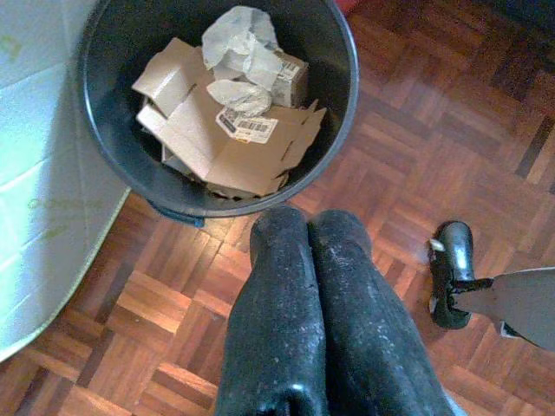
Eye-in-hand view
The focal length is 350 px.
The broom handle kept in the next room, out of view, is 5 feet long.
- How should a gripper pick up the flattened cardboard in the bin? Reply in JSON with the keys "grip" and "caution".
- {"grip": "pinch one raised edge or flap of the cardboard", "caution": "lift slowly so it does not catch on the rim or drag other rubbish out"}
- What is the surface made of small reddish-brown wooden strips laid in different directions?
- It is a parquet floor.
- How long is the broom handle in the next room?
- 5 feet
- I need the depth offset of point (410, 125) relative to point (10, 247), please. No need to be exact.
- 9 inches
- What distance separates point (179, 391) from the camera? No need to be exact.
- 26 inches
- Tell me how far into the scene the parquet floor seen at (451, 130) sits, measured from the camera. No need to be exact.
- 26 inches
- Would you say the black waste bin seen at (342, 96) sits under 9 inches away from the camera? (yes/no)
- no
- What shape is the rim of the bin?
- The rim of the bin is round.
